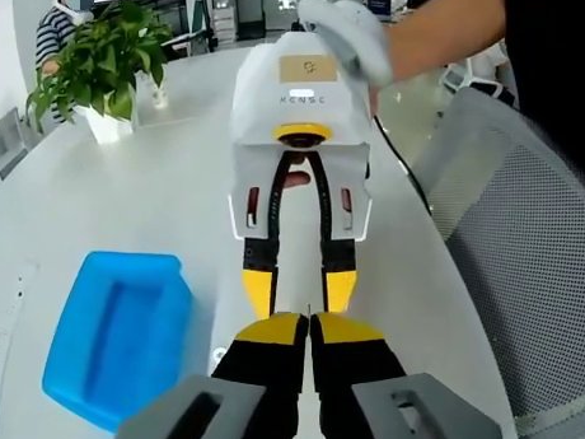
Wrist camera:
* **depth to the spot at pixel column 420, row 32:** 18cm.
* **farther object (the spot at pixel column 425, row 55 | the spot at pixel column 96, row 311):** The spot at pixel column 96, row 311.
* **distance the spot at pixel column 252, row 167 to the spot at pixel column 345, row 303:** 11cm.
* **measured depth of the spot at pixel column 518, row 261:** 20cm.
* **which nearer the spot at pixel column 345, row 303 or the spot at pixel column 158, row 209:** The spot at pixel column 345, row 303.
* **spatial distance the spot at pixel column 158, row 209 to the spot at pixel column 420, row 32:** 39cm.
* **the spot at pixel column 252, row 167 range from camera:** 17cm.
